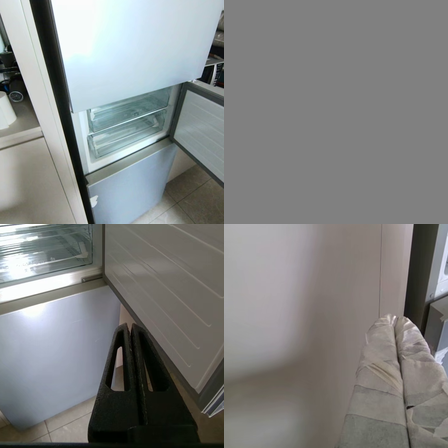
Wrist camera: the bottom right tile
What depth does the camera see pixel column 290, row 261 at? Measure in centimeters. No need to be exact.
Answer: 42cm.
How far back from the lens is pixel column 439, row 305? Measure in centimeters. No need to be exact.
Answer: 59cm.
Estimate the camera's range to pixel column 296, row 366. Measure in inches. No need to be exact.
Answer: 22in.
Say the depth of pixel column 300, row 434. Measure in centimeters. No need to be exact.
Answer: 75cm.
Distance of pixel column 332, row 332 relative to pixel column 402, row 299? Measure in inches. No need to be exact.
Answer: 7in.
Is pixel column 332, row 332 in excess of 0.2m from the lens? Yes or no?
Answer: Yes.
